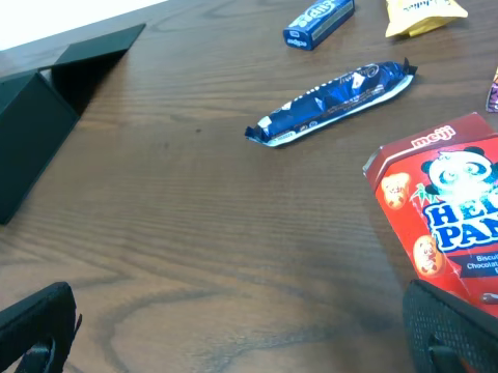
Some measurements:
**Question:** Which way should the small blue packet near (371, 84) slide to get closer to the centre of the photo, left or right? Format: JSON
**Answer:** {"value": "left"}

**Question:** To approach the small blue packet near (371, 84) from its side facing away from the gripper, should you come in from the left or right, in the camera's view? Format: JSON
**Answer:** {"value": "right"}

